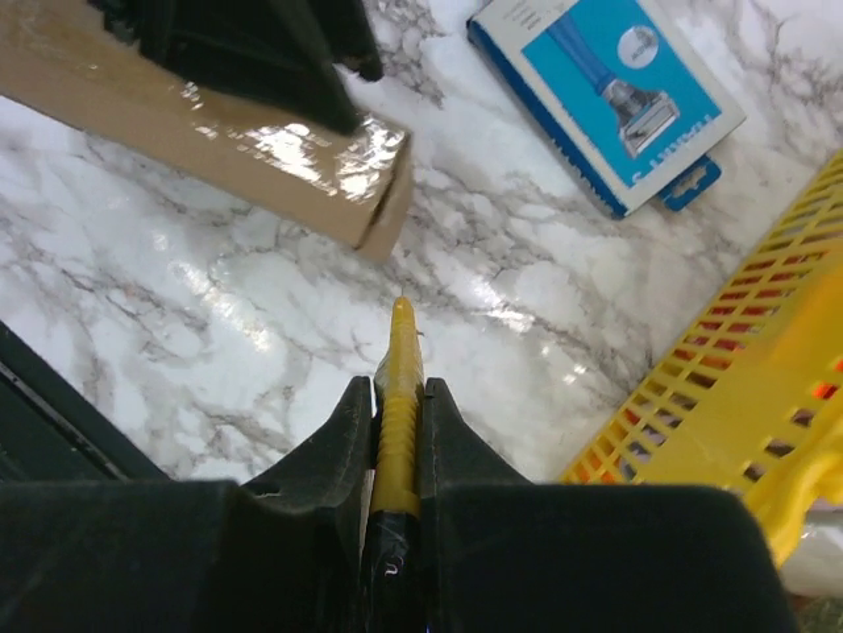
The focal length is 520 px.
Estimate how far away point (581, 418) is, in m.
0.435
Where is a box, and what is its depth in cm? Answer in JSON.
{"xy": [607, 75], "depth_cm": 38.6}
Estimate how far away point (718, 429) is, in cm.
28.4
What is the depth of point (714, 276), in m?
0.426
